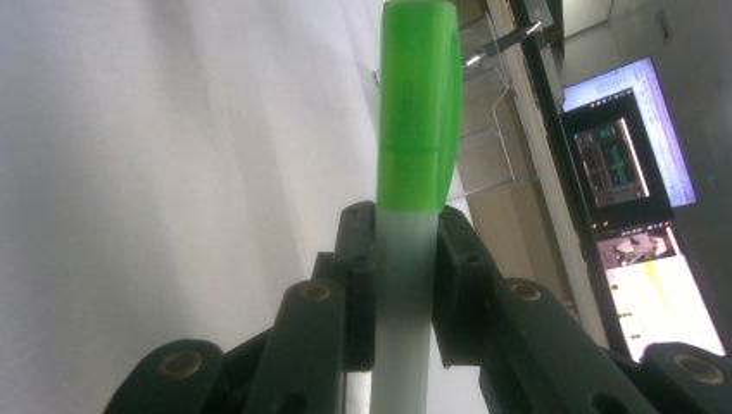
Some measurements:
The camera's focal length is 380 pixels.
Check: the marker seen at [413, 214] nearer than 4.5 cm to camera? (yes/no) No.
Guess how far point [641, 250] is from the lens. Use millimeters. Roughly 1454 mm.
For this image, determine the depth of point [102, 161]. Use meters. Roughly 0.115 m.
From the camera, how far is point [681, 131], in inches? Roughly 109.2 in.
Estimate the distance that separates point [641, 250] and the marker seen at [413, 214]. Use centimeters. Roughly 174.9 cm.
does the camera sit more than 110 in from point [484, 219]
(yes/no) No.
